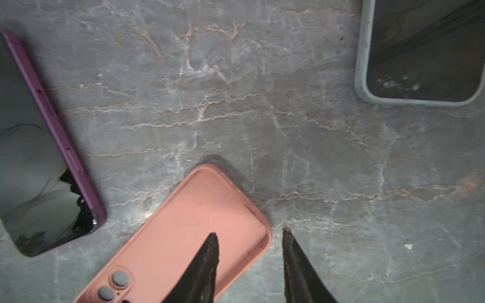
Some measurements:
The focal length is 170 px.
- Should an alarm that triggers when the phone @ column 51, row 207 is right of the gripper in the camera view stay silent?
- yes
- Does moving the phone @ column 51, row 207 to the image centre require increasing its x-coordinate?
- yes
